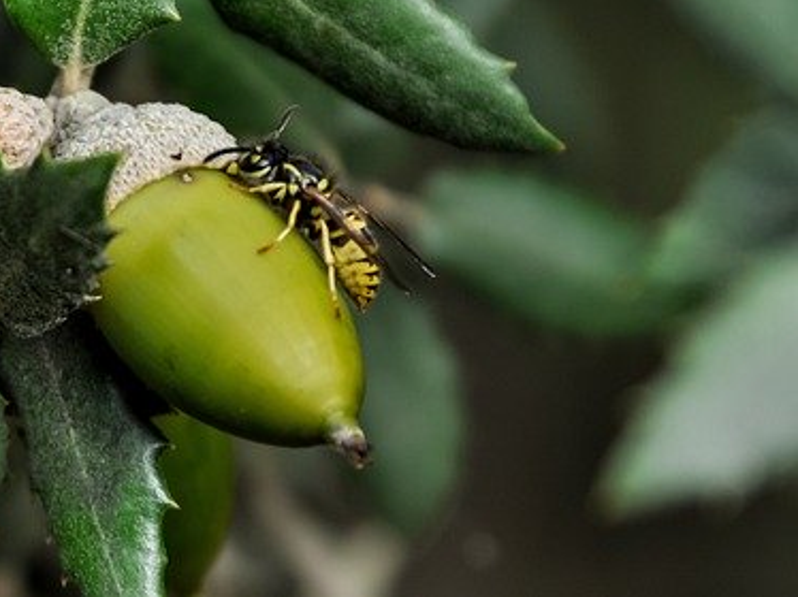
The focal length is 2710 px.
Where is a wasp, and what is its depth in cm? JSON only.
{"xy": [318, 216], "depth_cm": 17.3}
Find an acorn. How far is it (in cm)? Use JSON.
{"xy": [216, 284], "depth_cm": 16.8}
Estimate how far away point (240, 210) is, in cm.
17.2
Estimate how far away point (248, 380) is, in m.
0.17
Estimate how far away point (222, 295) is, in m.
0.17
